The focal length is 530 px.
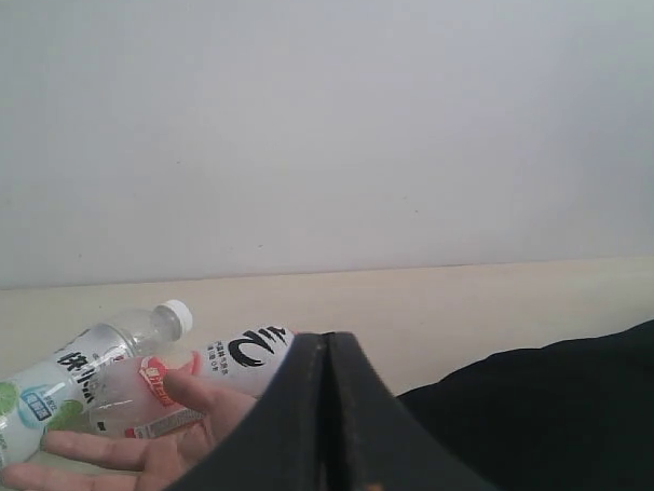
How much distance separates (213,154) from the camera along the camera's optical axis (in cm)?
62.2

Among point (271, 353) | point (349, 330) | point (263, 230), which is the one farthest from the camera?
point (263, 230)

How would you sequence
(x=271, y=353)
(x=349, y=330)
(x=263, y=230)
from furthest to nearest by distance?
1. (x=263, y=230)
2. (x=349, y=330)
3. (x=271, y=353)

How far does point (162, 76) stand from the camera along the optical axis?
0.583m

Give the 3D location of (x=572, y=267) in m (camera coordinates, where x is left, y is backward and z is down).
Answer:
(-0.298, -0.655, 0.026)

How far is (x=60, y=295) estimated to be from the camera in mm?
673

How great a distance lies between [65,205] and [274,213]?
254 mm

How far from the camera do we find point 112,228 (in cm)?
66.2

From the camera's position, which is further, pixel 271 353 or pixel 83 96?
pixel 83 96

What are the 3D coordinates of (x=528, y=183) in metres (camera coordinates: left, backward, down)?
(-0.242, -0.643, -0.074)

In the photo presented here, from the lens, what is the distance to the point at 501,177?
2.095 ft

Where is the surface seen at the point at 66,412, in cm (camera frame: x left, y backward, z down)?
(20.6, -42.8, 13.2)

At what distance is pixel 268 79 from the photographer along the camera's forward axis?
23.03 inches

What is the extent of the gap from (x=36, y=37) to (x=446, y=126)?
18.06 inches

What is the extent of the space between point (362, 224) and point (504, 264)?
0.606 feet

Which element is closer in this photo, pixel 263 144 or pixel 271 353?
pixel 271 353

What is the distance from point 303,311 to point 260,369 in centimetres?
17.4

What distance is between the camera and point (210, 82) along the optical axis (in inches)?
23.07

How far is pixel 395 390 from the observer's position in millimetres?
463

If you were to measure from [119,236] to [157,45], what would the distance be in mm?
240

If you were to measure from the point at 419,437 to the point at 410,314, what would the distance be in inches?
19.82

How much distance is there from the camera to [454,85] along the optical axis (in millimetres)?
591
